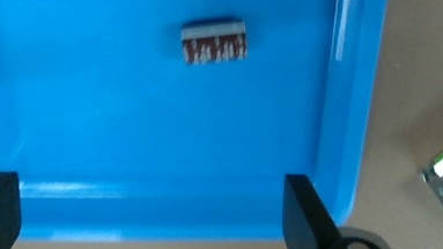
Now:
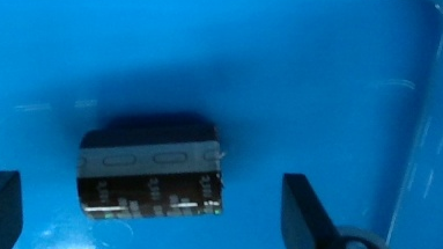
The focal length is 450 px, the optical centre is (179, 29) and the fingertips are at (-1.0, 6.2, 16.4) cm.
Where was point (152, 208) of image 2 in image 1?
[216, 52]
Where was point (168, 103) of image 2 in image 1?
[218, 10]
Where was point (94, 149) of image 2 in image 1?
[188, 28]
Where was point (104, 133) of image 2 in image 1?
[192, 22]
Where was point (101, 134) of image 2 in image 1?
[191, 22]
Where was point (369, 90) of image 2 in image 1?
[306, 2]
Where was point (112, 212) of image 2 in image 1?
[198, 56]
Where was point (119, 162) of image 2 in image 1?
[200, 31]
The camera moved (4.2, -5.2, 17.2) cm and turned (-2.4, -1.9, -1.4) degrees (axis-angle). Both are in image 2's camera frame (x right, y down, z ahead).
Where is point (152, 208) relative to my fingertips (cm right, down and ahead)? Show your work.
Match in image 1: (216, 52)
Lens distortion: small
Without the rotation = (216, 52) rotated by (2.4, 1.9, 1.4) degrees = (231, 34)
Parallax in y = 34 - 208 = -174 px
Pixels from centre = 34 - 29 = 5 px
Depth = (focal length * move down - pixels from centre * move ahead) / parallax = (450 * (-5.2) - 5 * 17.2) / (-174) = (-2340 - 86) / (-174) = -2426 / (-174) = 13.9 cm
Right of the camera = (x - centre x) * depth / focal length = (152 - 179) * 13.9 / 450 = -0.8 cm
Down from the camera = (y - centre y) * depth / focal length = (208 - 29) * 13.9 / 450 = 5.5 cm
Offset = (right, down, depth) - fingertips = (-0.8, 5.5, 13.9) - (-1.0, 6.2, 16.4) = (0.2, -0.7, -2.5) cm
Would closing now pinch that exact spot? yes
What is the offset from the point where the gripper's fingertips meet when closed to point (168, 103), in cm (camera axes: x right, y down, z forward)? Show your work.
Match in image 1: (218, 10)
Lens distortion: small
Without the rotation = (218, 10) rotated by (2.4, 1.9, 1.4) degrees = (234, -8)
Parallax in y = -8 - 103 = -111 px
Pixels from centre = -8 - 29 = -37 px
Depth = (focal length * move down - pixels from centre * move ahead) / parallax = (450 * (-5.2) - (-37) * 17.2) / (-111) = (-2340 - (-636.4)) / (-111) = -1703.6 / (-111) = 15.3 cm
Right of the camera = (x - centre x) * depth / focal length = (168 - 179) * 15.3 / 450 = -0.4 cm
Down from the camera = (y - centre y) * depth / focal length = (103 - 29) * 15.3 / 450 = 2.5 cm
Offset = (right, down, depth) - fingertips = (-0.4, 2.5, 15.3) - (-1.0, 6.2, 16.4) = (0.6, -3.7, -1.1) cm
Would closing now pinch that exact spot? no
